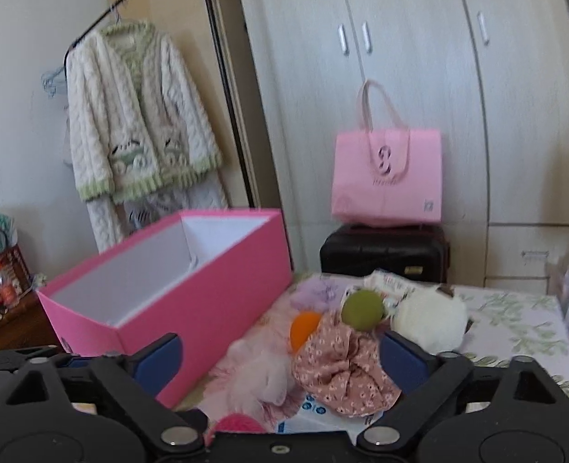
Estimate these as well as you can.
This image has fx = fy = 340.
The floral scrunchie located at <343, 371> nearer to the lens than the cardigan located at <137, 118>? Format: JSON -> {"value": true}
need distance the cardigan located at <137, 118> to the black case located at <385, 254>
Use cm. Format: JSON -> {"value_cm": 89.9}
how far away is the pink bag located at <387, 178> from the camera in this shot
Use cm. Format: JSON -> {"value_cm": 90.8}
Is the separation between the pink box located at <192, 283> and the camera under 18 centimeters? Format: JSON -> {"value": false}
